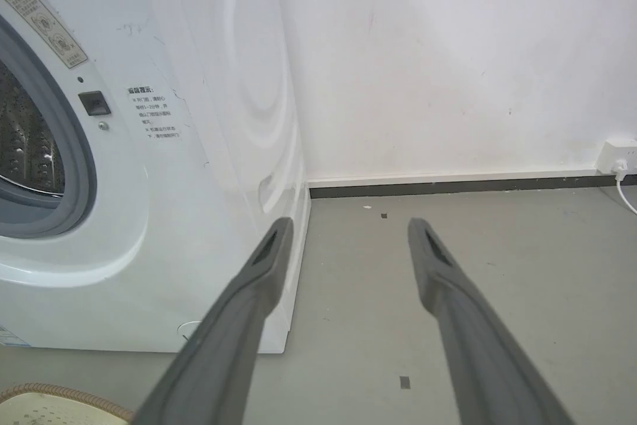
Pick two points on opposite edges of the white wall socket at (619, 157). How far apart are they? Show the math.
Physical size ≈ 10.2 cm
Edges: (602, 149), (635, 164)
Size in the image = sqrt((635 - 602)^2 + (164 - 149)^2) = 36 px
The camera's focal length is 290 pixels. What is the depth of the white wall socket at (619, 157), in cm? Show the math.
Distance from the camera = focal length * physical size / size in the image = 290 * 10.2 / 36 = 82.2 cm
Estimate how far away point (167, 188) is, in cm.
30.1
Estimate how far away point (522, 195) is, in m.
0.882
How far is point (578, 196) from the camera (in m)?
0.861
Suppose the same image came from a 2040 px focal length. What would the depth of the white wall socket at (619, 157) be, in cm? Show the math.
Distance from the camera = focal length * physical size / size in the image = 2040 * 10.2 / 36 = 578.0 cm
